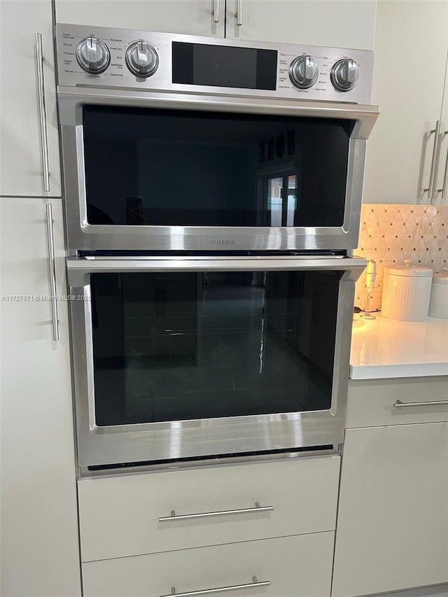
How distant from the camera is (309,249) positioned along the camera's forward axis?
44.7 inches

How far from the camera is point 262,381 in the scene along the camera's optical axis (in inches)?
47.7

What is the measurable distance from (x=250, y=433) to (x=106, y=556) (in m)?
0.53

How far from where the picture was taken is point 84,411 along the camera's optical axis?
3.67 feet

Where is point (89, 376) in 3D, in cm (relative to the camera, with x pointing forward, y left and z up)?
(110, 35, -20)

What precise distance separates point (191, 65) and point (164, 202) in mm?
318

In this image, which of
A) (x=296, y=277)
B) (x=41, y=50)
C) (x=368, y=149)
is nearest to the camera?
(x=41, y=50)

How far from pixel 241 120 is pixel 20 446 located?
100 centimetres

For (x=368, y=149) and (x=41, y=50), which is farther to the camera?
(x=368, y=149)

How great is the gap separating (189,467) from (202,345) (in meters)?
0.36

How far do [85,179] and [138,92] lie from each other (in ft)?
0.75

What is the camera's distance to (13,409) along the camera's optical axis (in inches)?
42.9

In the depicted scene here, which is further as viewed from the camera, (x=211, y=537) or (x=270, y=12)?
(x=211, y=537)

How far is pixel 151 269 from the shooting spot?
1.04 meters

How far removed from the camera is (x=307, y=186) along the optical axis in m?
1.10

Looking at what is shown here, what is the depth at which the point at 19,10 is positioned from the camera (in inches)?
36.6

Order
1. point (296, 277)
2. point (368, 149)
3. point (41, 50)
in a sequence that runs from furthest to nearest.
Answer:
point (368, 149) > point (296, 277) > point (41, 50)

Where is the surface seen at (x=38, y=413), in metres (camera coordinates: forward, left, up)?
(1.11, 0.48, -0.30)

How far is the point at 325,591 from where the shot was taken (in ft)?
4.50

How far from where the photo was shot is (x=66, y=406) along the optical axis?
112cm

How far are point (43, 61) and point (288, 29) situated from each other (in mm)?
580

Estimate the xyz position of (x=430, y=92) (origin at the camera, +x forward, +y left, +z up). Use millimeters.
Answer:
(1424, -688, 687)

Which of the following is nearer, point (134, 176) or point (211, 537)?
point (134, 176)
